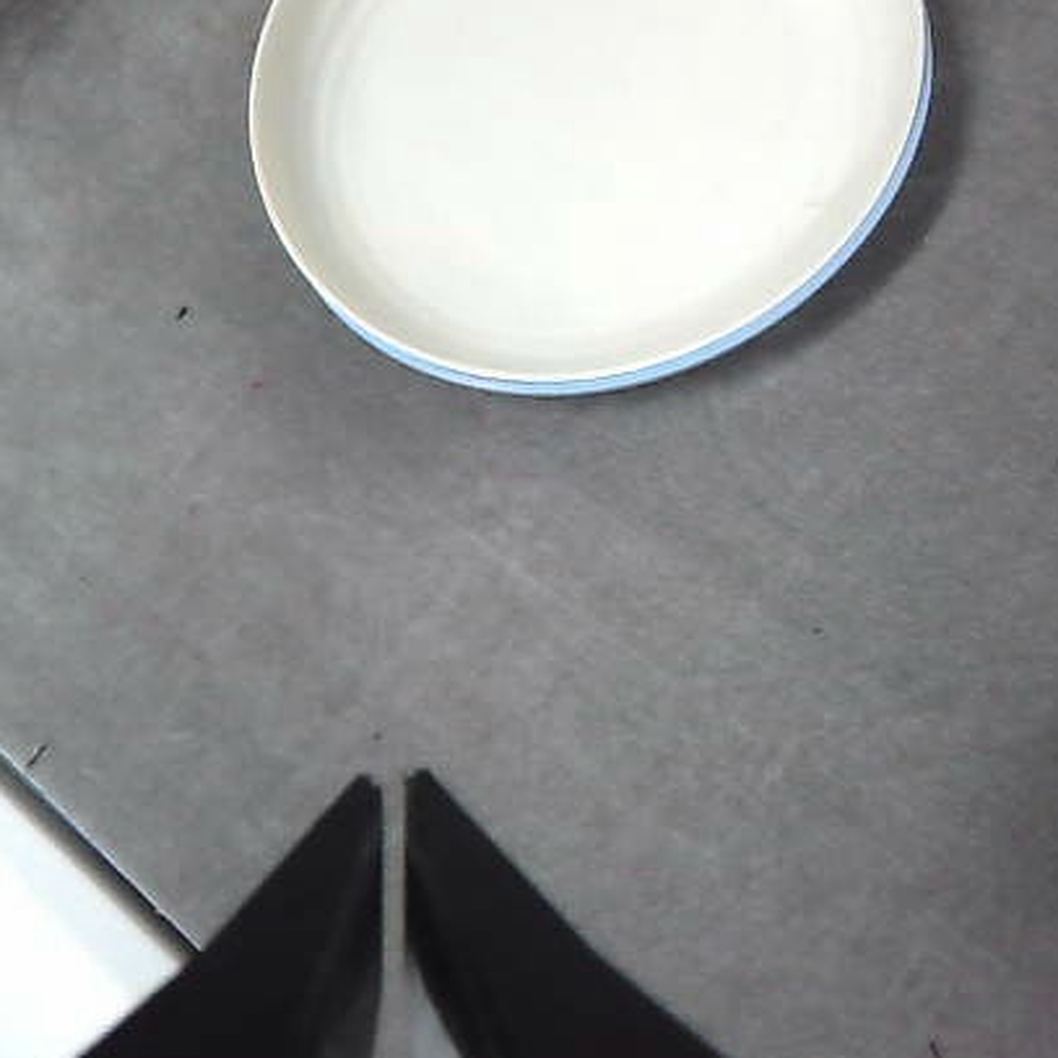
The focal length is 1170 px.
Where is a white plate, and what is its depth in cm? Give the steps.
Position in the image: (586, 133)
Edges: (253, 154), (913, 154)
Span in pixels = 913 - 253 = 660 px
True span ≈ 20.1 cm
Distance from the camera = focal length * true span / span in pixels = 1170 * 20.1 / 660 = 35.6 cm
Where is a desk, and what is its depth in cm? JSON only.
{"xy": [703, 669], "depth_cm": 32.2}
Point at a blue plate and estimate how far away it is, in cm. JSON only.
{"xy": [630, 380], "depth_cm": 33.6}
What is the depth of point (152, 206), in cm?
42.8
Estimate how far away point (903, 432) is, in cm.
32.5
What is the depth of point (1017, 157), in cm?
33.9
